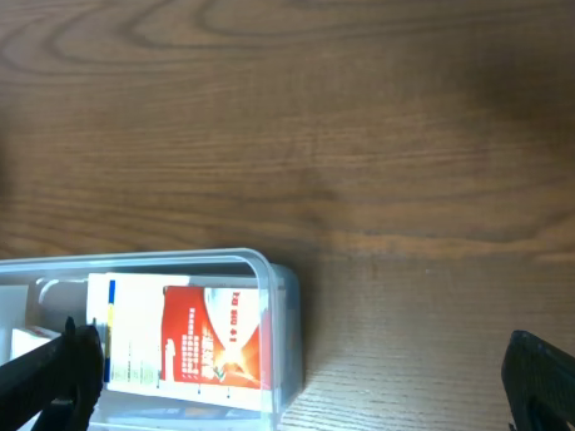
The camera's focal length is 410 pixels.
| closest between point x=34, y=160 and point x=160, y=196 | Point x=160, y=196 |
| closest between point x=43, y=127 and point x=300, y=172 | Point x=300, y=172 |
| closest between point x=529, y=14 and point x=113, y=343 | Point x=529, y=14 |
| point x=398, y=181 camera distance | 32.5 centimeters |
